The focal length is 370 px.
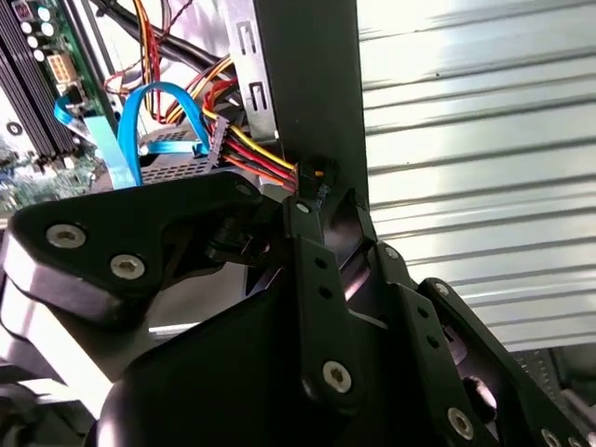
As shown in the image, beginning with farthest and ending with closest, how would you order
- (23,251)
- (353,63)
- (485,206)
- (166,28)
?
1. (485,206)
2. (166,28)
3. (353,63)
4. (23,251)

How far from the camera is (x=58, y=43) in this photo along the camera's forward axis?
27.3cm

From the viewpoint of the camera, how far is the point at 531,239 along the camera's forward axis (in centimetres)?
40.0

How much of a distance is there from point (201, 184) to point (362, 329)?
58mm

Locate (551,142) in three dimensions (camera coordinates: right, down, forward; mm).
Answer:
(238, -75, 341)

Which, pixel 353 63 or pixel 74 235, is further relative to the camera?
pixel 353 63

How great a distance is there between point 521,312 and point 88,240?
1.689ft

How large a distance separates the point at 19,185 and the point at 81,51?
5.65 inches

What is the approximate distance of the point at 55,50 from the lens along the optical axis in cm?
27.4

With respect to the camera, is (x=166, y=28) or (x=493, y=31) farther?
(x=493, y=31)

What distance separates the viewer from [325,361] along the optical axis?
6.6 centimetres

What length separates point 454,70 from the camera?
0.31 m

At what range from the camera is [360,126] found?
15.3 cm

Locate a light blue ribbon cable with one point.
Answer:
(128, 123)

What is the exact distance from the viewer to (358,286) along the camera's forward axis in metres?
0.12

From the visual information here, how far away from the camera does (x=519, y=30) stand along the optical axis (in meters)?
0.29

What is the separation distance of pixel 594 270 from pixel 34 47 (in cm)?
58.9

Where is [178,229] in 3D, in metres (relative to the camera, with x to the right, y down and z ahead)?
(-0.029, 0.002, 0.090)
